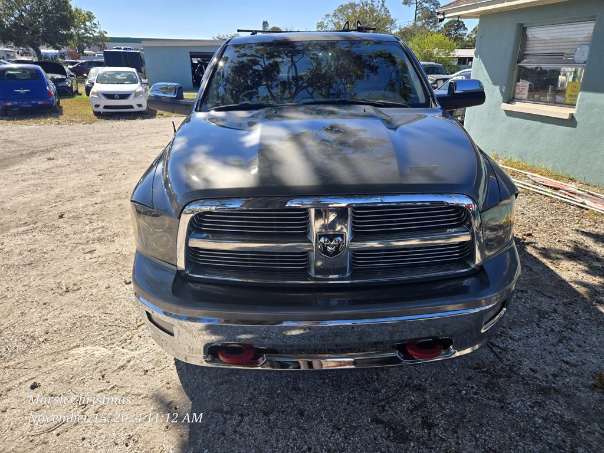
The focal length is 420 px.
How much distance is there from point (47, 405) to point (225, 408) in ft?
3.26

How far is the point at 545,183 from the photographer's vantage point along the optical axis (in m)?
6.32

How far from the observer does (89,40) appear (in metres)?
49.8

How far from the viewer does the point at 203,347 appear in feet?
6.58

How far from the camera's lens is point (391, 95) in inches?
127

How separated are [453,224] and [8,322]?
315 cm

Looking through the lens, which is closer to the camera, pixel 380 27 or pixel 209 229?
pixel 209 229

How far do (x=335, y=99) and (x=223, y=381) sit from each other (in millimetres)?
2111

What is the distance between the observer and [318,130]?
246 centimetres

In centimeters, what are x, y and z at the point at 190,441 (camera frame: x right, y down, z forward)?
(-56, 109, 215)

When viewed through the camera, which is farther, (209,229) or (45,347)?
(45,347)

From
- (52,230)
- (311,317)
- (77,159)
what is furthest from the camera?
(77,159)

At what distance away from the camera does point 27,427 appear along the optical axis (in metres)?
2.23

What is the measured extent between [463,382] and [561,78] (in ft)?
20.6

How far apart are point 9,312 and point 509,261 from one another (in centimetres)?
349

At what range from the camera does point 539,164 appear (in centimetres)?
717

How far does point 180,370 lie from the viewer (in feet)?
8.69

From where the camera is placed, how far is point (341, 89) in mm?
3232

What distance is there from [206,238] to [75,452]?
126 cm

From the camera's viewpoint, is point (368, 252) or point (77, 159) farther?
point (77, 159)

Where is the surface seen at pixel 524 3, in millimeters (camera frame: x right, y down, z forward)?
(3517, -3527, 6719)

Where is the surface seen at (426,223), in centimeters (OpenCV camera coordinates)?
(60, -2, 203)

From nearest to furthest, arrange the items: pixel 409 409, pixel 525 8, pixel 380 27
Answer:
pixel 409 409, pixel 525 8, pixel 380 27
